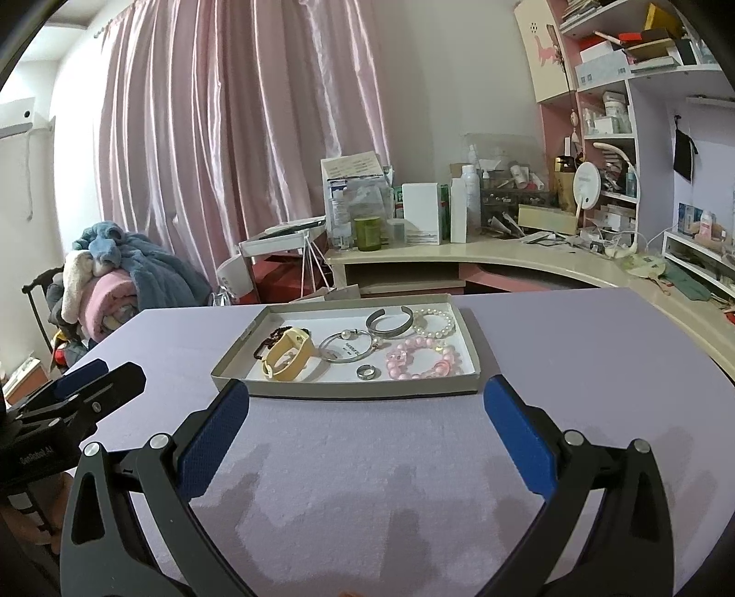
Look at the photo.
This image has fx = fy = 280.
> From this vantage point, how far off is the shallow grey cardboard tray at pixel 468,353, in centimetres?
Close to 30.3 cm.
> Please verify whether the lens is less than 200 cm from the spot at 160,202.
yes
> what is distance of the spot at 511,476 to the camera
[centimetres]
About 16.7 cm from the camera.
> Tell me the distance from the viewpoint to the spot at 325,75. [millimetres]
It's 871 mm away.
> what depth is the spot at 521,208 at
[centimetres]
Around 82.8 cm.
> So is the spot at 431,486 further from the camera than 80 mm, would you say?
yes
